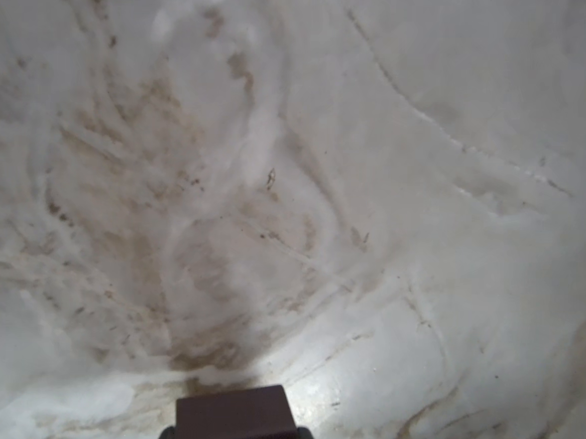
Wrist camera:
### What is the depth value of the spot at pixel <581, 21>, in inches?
5.2 in

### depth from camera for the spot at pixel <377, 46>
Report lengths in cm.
11.4 cm

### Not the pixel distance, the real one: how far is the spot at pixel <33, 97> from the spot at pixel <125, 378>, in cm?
8.4 cm

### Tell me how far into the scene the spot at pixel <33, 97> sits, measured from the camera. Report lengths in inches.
3.5 in

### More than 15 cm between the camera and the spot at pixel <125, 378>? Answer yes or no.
No

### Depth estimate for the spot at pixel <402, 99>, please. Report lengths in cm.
11.8 cm

